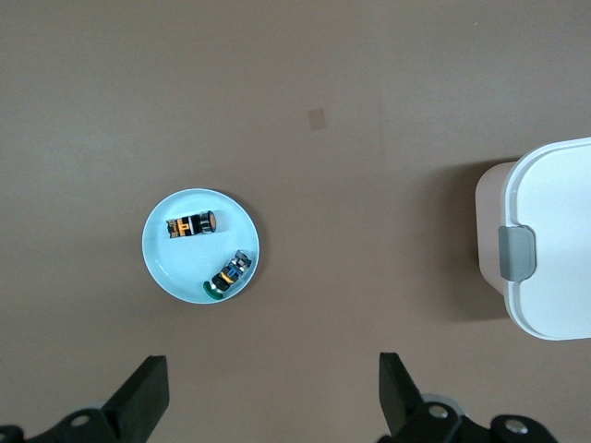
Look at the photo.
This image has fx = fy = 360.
Query: Please determine the vector pointing from the gripper's fingertips to the orange switch, with components in cm along the camera axes (x right, y up, z backward).
Result: -14.9, 6.4, -36.9
